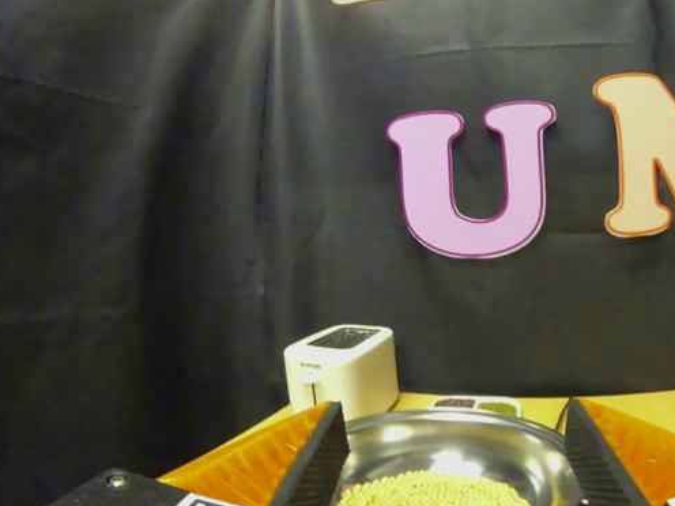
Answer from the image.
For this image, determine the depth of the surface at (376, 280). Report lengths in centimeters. 85.7 cm
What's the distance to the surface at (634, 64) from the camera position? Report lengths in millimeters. 552 mm
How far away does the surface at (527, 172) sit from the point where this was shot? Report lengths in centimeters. 68.3 cm
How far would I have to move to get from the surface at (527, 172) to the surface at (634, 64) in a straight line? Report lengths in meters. 0.305 m
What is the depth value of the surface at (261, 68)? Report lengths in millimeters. 936 mm
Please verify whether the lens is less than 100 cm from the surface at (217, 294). yes
